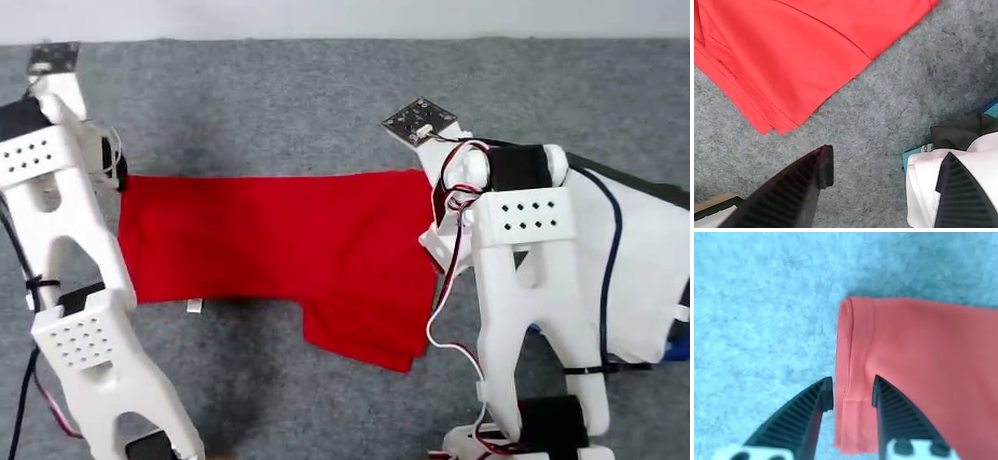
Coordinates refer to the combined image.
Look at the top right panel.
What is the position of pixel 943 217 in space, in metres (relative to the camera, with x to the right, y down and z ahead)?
(0.031, 0.033, 0.087)

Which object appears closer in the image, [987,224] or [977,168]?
[987,224]

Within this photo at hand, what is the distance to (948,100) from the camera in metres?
0.231

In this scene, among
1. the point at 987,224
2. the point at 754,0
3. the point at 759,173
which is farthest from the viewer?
the point at 759,173

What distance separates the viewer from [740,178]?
0.844 ft

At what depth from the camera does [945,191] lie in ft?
0.323

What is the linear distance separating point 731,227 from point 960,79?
20.4 centimetres

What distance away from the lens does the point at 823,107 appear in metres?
0.233

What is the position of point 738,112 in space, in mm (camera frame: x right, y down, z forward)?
(-92, -1, 234)

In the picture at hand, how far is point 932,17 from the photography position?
8.13 inches

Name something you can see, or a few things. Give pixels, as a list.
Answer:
- white shirt (969, 166)

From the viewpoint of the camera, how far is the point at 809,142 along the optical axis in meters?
0.244

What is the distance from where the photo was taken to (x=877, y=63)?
0.219 m

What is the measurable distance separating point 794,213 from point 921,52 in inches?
6.65

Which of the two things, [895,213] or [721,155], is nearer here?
[721,155]

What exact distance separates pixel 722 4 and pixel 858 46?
0.106m

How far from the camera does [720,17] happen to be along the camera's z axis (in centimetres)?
20.5

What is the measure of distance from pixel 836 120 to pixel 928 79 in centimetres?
8.6
